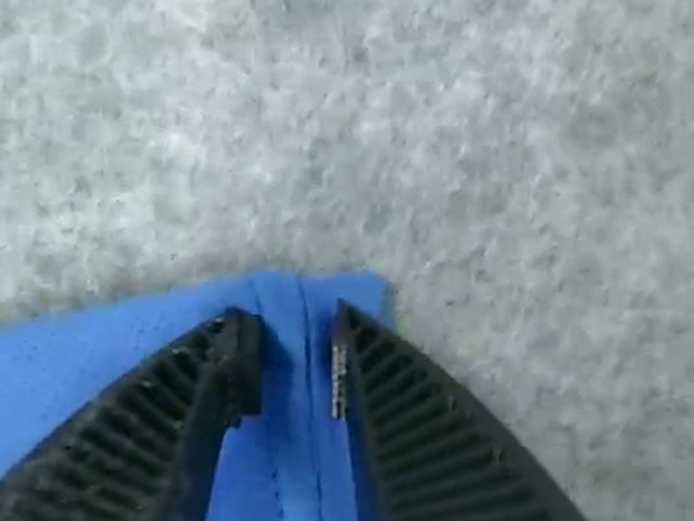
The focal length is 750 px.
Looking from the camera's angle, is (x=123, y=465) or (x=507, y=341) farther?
(x=507, y=341)

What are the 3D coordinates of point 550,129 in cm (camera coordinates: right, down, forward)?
(3.6, -2.3, 13.6)

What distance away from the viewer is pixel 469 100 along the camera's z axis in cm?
13.3

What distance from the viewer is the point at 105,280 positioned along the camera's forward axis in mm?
129

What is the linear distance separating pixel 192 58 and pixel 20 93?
0.03 meters

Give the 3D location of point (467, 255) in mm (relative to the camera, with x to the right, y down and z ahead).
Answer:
(22, -1, 137)

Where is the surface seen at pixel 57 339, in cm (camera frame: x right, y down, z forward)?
(-4.8, 1.3, 12.2)

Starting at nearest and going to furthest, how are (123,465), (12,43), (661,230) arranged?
(123,465) → (12,43) → (661,230)

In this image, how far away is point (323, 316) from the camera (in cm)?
13.1

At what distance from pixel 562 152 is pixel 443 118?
0.89 inches

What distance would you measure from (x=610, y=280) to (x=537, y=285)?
14 millimetres

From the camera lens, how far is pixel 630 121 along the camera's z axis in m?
0.14

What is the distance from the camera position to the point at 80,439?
0.316ft

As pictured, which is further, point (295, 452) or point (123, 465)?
point (295, 452)

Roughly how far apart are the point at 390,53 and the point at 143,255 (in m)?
0.06

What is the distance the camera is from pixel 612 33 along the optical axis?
0.441 feet

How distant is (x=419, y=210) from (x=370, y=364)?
31mm

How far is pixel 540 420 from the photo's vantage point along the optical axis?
0.14 metres

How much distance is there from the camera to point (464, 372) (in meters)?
0.14

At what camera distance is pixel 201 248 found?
130 mm

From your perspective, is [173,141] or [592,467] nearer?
[173,141]

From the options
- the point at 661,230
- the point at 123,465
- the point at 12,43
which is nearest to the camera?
the point at 123,465
